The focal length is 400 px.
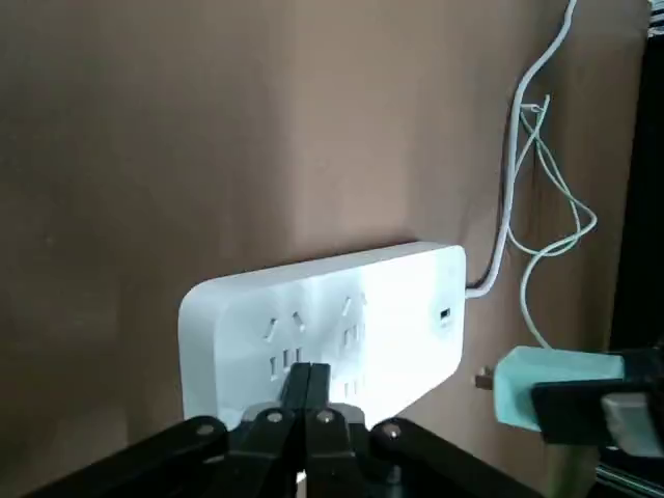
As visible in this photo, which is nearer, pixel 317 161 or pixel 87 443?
pixel 87 443

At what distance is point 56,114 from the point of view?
115 millimetres

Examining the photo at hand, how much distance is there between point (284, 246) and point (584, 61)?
23.13 inches

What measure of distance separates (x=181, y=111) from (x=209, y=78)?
0.059 ft

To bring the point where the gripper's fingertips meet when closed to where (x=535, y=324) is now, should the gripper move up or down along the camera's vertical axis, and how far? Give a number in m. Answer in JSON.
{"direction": "down", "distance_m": 0.036}

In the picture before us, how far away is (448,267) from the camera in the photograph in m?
0.24

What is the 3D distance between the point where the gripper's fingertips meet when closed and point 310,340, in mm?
17

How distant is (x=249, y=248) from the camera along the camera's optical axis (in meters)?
0.17

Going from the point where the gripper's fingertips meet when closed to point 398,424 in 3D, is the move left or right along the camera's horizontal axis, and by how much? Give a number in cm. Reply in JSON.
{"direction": "right", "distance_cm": 2.5}

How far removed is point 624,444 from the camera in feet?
0.58

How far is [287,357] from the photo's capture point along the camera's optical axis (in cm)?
15.5

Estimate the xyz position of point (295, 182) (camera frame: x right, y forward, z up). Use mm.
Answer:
(-18, 185, 33)

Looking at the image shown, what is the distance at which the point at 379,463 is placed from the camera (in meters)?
0.10

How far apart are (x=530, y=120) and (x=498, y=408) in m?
0.32

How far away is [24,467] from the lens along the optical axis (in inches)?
4.65

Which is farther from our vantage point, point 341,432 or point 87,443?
point 87,443

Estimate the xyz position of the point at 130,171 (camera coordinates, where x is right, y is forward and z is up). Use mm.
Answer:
(-67, 132, 27)

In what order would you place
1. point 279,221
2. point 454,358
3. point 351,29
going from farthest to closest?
point 454,358 > point 351,29 > point 279,221

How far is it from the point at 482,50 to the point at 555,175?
0.785 feet

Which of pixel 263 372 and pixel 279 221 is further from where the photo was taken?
pixel 279 221

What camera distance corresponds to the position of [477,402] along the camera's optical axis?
38.0cm

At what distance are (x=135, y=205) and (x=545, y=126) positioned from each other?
1.500ft

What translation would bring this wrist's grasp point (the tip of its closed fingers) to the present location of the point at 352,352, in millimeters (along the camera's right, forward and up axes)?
(17, 26, 6)

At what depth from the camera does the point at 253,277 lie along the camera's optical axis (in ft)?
0.52

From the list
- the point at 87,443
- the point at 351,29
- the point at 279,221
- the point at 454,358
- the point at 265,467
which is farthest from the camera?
the point at 454,358

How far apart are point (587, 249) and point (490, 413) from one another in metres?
0.43

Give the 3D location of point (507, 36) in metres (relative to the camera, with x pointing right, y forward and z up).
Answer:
(0.153, 0.351, 0.192)
